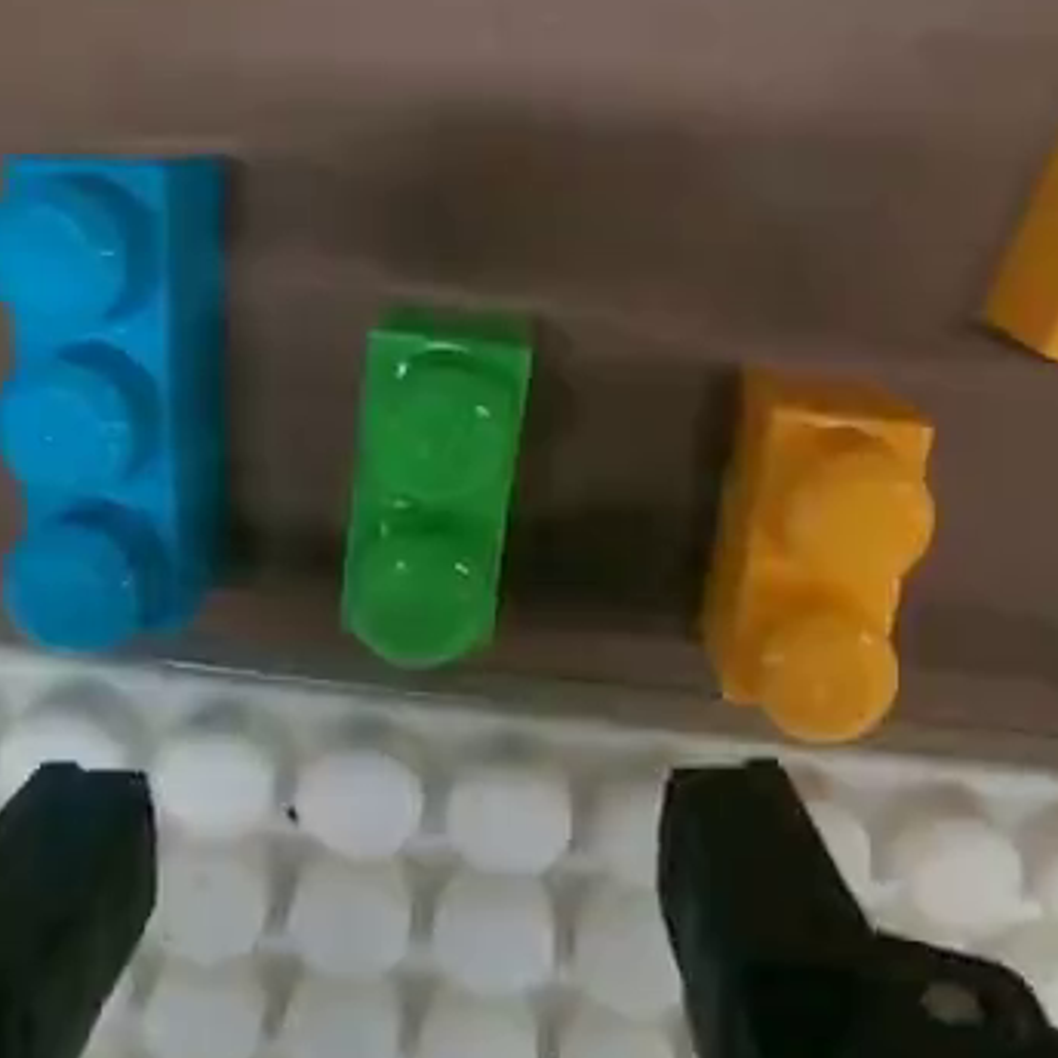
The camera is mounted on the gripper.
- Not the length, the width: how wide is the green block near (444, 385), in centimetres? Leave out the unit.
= 3.0
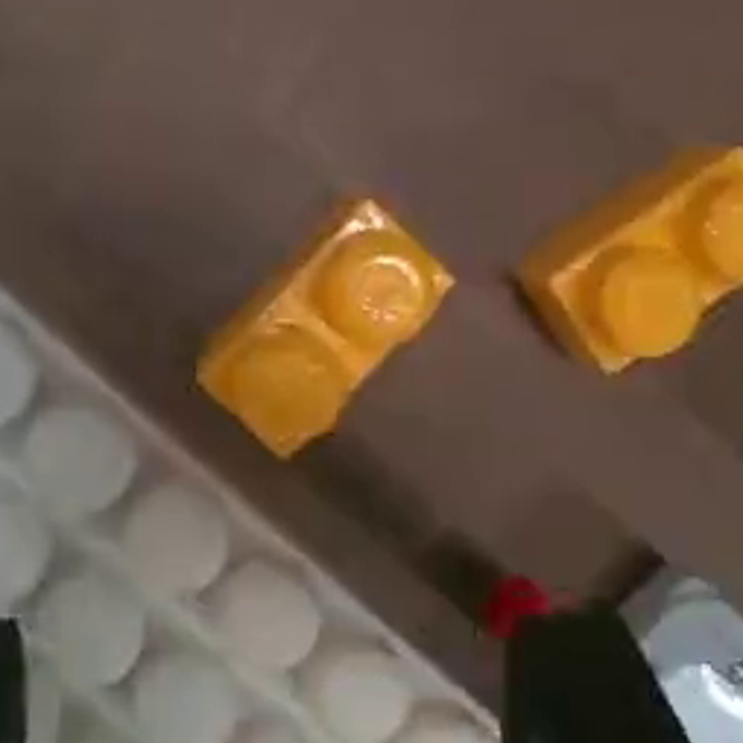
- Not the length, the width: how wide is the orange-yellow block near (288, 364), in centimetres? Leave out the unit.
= 3.4
